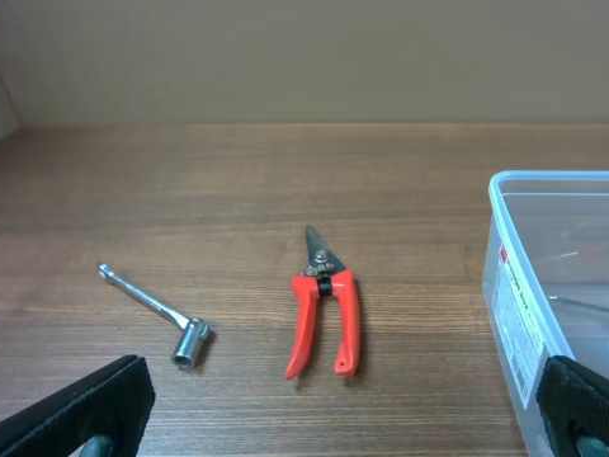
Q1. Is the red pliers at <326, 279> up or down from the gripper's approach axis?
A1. Down

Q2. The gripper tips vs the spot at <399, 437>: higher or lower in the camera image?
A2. Higher

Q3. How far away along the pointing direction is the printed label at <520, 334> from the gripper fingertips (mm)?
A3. 97 mm

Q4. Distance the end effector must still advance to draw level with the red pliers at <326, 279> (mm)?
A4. 215 mm

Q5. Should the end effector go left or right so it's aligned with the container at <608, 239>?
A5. Right

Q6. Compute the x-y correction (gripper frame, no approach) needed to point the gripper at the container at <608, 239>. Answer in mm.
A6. Right by 195 mm / down by 70 mm

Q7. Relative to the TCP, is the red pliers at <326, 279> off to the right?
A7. No

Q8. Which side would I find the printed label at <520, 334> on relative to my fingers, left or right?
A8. Right

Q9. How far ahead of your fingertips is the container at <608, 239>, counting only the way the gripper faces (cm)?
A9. 20.3 cm

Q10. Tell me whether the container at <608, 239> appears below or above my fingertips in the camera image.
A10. Above

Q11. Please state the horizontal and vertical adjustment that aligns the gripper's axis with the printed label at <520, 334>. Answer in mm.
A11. Right by 89 mm / down by 70 mm

